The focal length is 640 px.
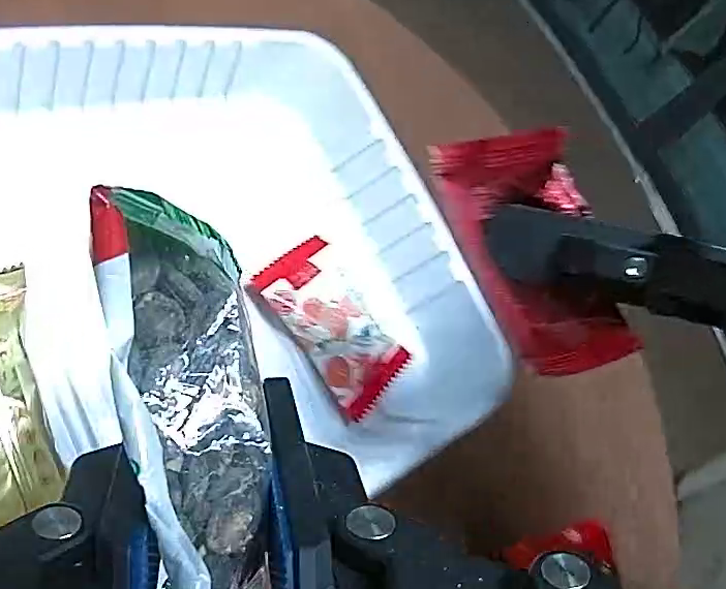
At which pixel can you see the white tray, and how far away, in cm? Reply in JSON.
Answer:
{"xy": [46, 71], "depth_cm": 22.4}

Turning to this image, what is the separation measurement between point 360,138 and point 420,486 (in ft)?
0.590

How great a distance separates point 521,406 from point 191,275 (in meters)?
0.298

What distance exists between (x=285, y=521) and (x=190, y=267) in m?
0.045

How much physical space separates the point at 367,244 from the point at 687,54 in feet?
8.832

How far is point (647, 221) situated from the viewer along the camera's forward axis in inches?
93.08

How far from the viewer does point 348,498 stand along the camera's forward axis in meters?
0.091

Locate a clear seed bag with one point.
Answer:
[188,360]

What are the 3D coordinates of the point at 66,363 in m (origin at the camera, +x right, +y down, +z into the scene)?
(-0.099, 0.025, 0.200)

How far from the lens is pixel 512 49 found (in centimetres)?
221.1

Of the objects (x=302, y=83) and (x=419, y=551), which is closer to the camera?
(x=419, y=551)

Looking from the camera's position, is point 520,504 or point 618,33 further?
point 618,33

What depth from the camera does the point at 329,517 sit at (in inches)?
3.38

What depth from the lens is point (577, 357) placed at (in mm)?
210

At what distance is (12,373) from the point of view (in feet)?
0.606

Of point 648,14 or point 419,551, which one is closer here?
point 419,551

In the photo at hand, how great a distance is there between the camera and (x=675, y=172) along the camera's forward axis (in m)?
2.466

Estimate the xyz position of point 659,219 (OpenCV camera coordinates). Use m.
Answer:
(1.262, -0.279, 2.471)

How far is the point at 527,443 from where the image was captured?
1.171ft
